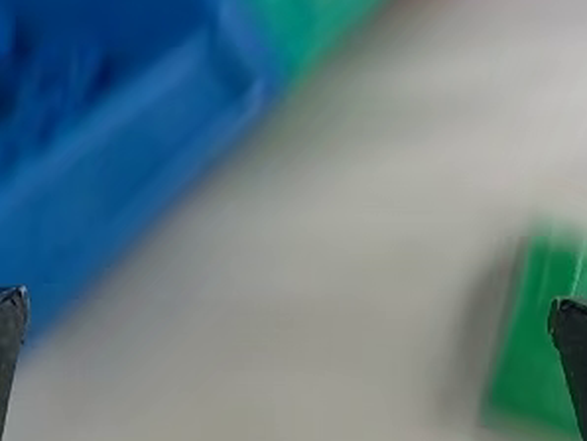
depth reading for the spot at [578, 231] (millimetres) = 215
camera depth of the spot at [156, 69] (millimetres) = 187
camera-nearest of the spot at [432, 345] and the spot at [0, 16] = spot at [432, 345]
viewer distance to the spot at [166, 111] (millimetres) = 188
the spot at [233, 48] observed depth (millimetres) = 207
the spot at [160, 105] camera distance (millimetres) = 185
